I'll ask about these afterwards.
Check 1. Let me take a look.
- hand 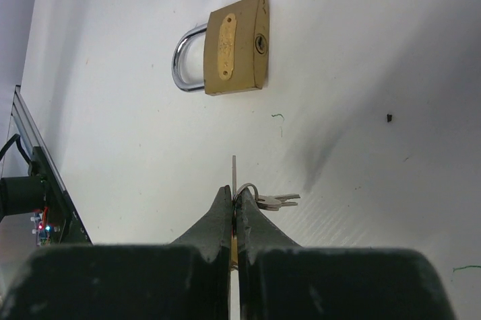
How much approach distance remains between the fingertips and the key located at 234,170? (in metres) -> 0.056 metres
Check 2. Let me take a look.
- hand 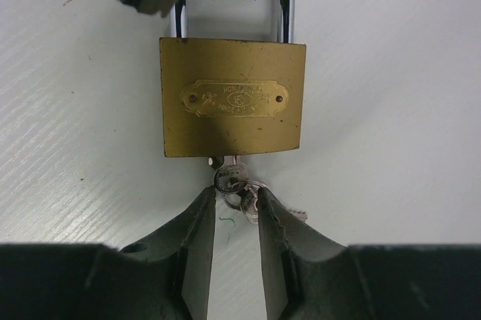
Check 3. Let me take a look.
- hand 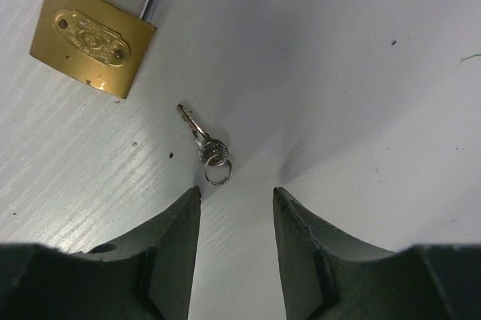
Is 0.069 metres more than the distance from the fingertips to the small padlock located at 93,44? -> no
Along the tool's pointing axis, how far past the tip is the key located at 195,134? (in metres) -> 0.015 metres
